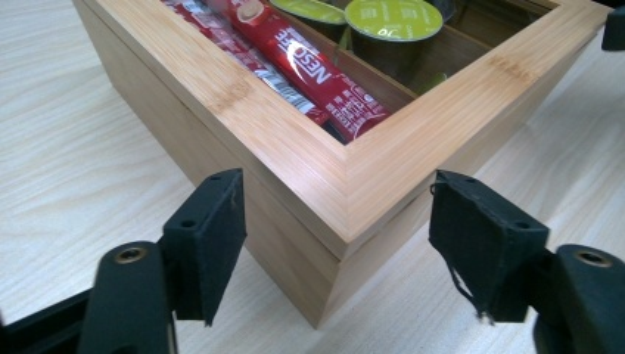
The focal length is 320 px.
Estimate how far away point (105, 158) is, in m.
0.199
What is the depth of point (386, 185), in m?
0.092
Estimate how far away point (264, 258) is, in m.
0.150
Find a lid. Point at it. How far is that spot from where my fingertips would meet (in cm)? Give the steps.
Where the fingertips would meet: pixel (339, 198), depth ≈ 11.4 cm
Lid: pixel (391, 19), depth ≈ 16.9 cm
Ahead = object depth − fingertip depth = 16.9 − 11.4 = 5.5 cm
Right of the fingertips ≈ 3.2 cm
Down from the fingertips ≈ -9.1 cm
Distance = √(ahead² + right² + down²) = √(5.5² + 3.2² + (-9.1)²) = 11.1 cm
